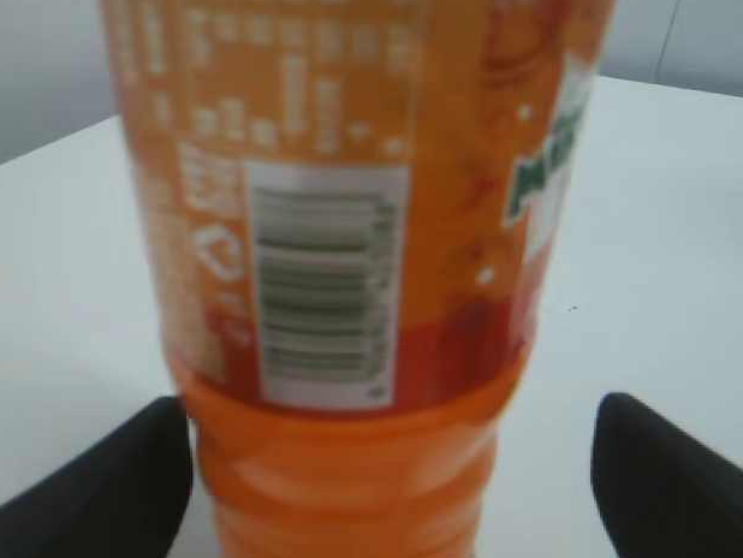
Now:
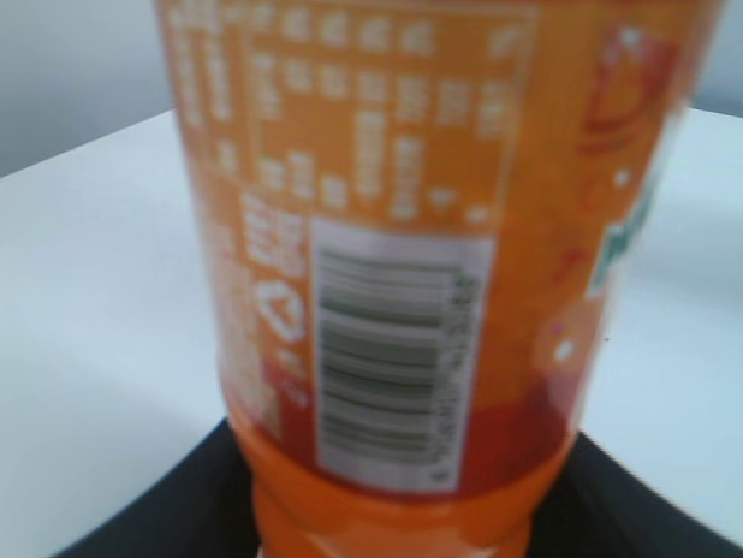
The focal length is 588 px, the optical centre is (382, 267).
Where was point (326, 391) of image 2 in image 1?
[267, 325]
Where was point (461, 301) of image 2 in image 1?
[383, 226]
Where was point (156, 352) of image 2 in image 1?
[135, 338]
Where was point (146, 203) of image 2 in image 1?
[118, 195]
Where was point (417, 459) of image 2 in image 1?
[358, 380]
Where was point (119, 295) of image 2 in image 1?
[95, 285]
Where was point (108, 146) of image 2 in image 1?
[78, 140]
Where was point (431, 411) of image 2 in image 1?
[363, 332]
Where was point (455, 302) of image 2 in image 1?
[377, 227]
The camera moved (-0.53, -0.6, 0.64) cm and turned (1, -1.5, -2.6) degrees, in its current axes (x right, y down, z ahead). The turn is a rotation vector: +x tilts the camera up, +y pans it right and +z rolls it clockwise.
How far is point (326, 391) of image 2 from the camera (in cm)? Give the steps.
Same point in image 1: (267, 325)
Lens distortion: small
Corrected for the turn = (267, 325) rotated by (-1, 1.5, 2.6) degrees = (280, 330)
Disparity in y = 330 - 391 = -61 px
Pixels from centre = 330 - 267 = 63 px
Depth = (focal length · move down - pixels from centre · move ahead) / disparity = (588 · (-0.6) - 63 · 0.64) / (-61) = (-352.8 - 40.32) / (-61) = -393.12 / (-61) = 6.4 cm
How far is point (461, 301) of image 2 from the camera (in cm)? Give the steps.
Same point in image 1: (383, 226)
Lens distortion: small
Corrected for the turn = (383, 226) rotated by (-1, 1.5, 2.6) degrees = (400, 237)
Disparity in y = 237 - 301 = -64 px
Pixels from centre = 237 - 267 = -30 px
Depth = (focal length · move down - pixels from centre · move ahead) / disparity = (588 · (-0.6) - (-30) · 0.64) / (-64) = (-352.8 - (-19.2)) / (-64) = -333.6 / (-64) = 5.2 cm
